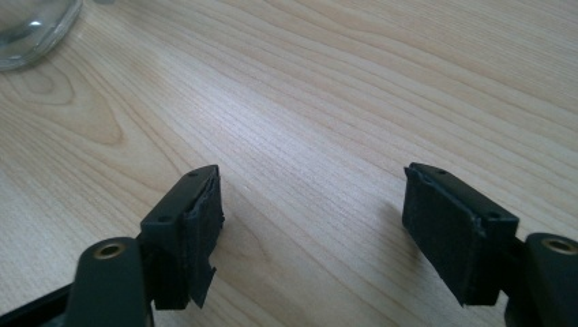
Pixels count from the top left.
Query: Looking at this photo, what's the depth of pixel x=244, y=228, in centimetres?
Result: 10.9 centimetres
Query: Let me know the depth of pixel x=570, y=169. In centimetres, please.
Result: 12.0 centimetres
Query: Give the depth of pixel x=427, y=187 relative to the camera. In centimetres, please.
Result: 8.0 centimetres
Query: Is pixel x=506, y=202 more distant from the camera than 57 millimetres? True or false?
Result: true
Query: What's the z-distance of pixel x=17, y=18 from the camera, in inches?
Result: 6.4 inches
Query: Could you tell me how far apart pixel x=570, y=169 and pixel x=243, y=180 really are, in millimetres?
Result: 133 millimetres
